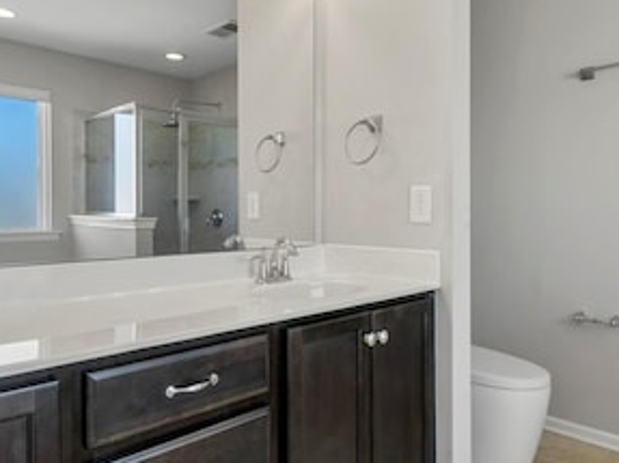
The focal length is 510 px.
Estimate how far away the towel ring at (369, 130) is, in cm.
187.5
